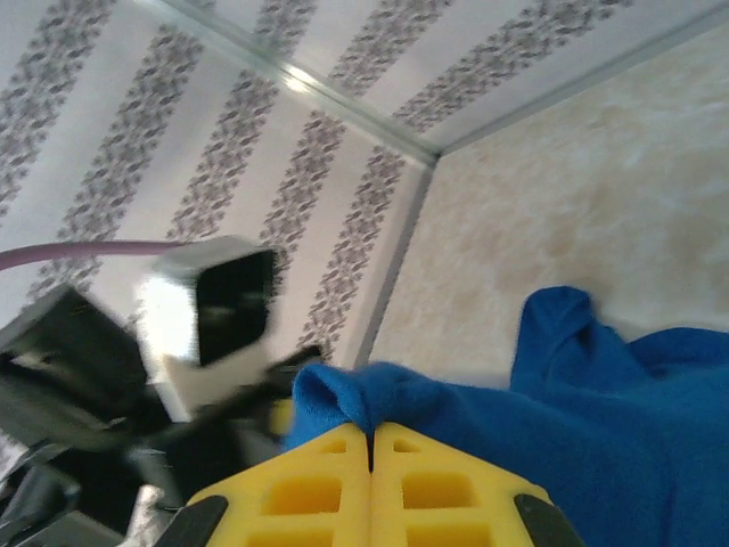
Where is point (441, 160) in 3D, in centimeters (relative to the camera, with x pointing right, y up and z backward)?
(13.8, 21.3, -80.8)

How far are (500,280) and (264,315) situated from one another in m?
0.393

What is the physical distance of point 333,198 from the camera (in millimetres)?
822

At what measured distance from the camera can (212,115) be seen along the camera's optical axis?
737 mm

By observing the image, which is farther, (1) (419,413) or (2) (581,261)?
(2) (581,261)

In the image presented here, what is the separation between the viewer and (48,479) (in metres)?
0.219

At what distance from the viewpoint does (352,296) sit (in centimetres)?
83.4

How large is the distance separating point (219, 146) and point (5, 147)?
11.50 inches

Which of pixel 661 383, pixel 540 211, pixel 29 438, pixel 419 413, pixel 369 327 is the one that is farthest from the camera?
pixel 369 327

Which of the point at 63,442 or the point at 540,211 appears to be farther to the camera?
the point at 540,211

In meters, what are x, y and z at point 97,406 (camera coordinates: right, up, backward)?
(-0.125, -0.060, -0.207)

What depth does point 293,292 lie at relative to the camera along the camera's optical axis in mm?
792

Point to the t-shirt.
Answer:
(638, 399)

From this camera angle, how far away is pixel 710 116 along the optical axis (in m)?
0.366

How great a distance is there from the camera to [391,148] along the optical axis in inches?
34.00

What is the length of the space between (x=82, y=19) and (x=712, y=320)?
859 millimetres

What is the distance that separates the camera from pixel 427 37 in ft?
1.974

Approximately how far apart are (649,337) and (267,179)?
2.047ft
